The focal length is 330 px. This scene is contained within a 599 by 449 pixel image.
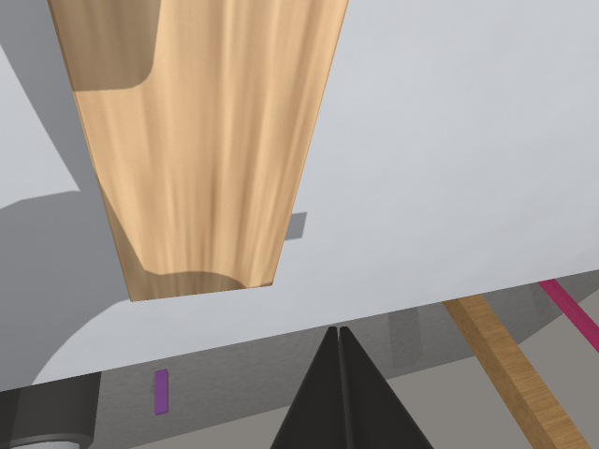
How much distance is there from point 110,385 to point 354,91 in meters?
2.886

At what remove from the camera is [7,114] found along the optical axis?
10.9 centimetres

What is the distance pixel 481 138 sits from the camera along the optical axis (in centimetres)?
17.8

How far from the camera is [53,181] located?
130 mm

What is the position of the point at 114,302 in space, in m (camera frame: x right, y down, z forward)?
(-0.110, 0.047, 0.197)

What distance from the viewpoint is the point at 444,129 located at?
16.6 centimetres

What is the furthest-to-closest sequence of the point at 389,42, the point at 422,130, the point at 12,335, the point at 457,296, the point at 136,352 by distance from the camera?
1. the point at 457,296
2. the point at 136,352
3. the point at 12,335
4. the point at 422,130
5. the point at 389,42

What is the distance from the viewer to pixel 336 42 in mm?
66

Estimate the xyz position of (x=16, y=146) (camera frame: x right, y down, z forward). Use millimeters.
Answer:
(-100, -28, 117)

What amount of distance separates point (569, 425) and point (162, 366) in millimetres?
2293

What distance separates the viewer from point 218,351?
2.425 meters

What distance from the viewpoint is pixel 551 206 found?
0.255 m

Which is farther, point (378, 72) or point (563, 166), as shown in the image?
point (563, 166)

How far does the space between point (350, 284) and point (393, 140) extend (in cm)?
13.3

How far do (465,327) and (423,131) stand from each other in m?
1.208

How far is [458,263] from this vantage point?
28.5 cm

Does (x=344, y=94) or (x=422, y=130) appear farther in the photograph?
(x=422, y=130)
